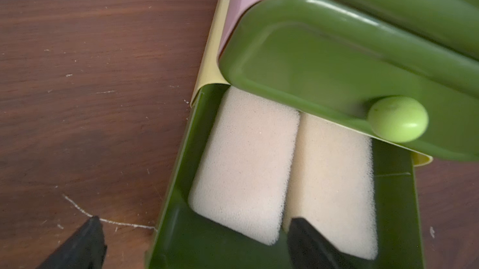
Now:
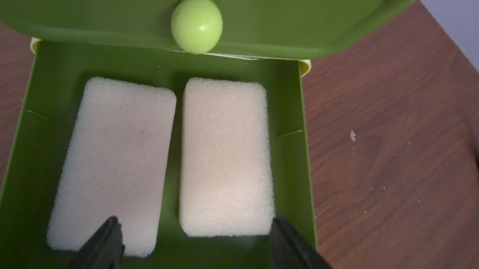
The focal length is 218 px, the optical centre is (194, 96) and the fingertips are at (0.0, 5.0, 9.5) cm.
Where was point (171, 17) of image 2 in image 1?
[375, 106]
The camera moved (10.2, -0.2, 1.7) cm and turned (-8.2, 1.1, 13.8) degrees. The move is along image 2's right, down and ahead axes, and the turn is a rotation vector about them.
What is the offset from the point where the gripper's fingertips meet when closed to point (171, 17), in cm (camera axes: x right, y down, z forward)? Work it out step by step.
Match in image 1: (375, 106)
Lens distortion: small
Corrected for the turn = (375, 106) rotated by (8.2, -1.1, -13.8) degrees = (365, 32)
Parallax in x = 365 − 171 = 194 px
Pixels from centre = 365 − 194 = 171 px
Depth = (focal length × move right − pixels from centre × move ahead) / parallax = (218 × 10.2 − 171 × 1.7) / 194 = (2223.6 − 290.7) / 194 = 1932.9 / 194 = 10.0 cm
Right of the camera ≈ -1.0 cm
Down from the camera ≈ -3.4 cm
From the fingertips = (right, down, depth) − fingertips = (-1.0, -3.4, 10.0) − (0.0, 5.0, 9.5) = (-1.0, -8.4, 0.5) cm
Between the fingers? no
